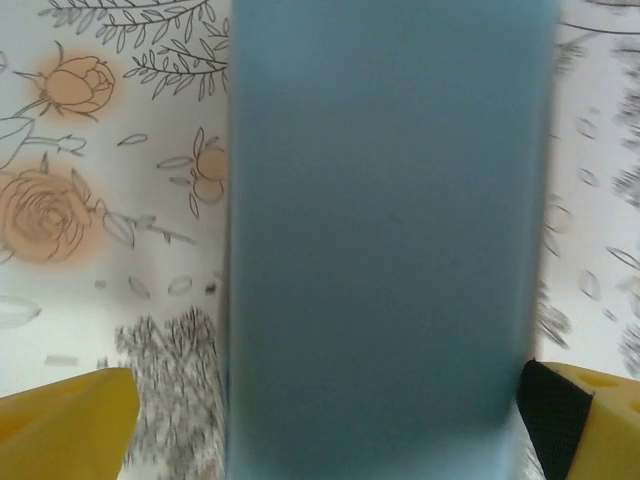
sensor-to-pixel (61, 325) distance (mm): 116
camera depth of pixel (521, 148) (mm): 114
sensor-to-pixel (598, 102) distance (mm): 120
pixel (328, 454) distance from viewpoint (mm): 114
pixel (274, 314) camera depth (mm): 112
pixel (133, 103) camera depth (mm): 114
